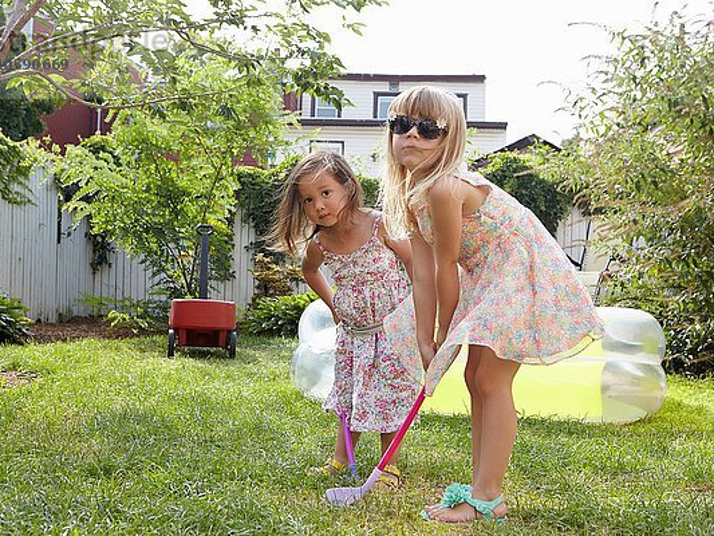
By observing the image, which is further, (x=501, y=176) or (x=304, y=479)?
(x=501, y=176)

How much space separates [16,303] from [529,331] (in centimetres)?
601

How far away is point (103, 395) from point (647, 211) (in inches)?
147

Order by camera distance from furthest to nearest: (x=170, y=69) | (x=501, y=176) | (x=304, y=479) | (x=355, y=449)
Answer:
(x=501, y=176) → (x=170, y=69) → (x=355, y=449) → (x=304, y=479)

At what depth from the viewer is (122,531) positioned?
2098 millimetres

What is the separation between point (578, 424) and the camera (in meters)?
4.23

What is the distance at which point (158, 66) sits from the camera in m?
5.17

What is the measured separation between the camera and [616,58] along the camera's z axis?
6.21m

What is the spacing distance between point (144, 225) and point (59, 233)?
154 cm

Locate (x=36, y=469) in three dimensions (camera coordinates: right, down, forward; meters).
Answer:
(-0.97, 0.61, 2.72)

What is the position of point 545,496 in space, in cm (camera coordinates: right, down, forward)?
(57, 69, 270)

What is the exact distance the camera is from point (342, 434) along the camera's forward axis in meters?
3.11

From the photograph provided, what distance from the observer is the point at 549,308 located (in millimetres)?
2479

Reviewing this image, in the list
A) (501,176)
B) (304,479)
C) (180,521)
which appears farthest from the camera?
(501,176)

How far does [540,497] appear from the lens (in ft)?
8.88

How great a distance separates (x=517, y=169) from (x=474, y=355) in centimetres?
801

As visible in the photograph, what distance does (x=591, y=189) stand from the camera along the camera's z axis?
21.7ft

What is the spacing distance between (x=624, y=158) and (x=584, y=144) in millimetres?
730

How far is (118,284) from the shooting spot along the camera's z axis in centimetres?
1078

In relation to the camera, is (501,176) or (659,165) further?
(501,176)

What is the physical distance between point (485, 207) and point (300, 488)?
1.01m

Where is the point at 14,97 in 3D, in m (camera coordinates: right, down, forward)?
(-4.34, -2.16, 11.43)
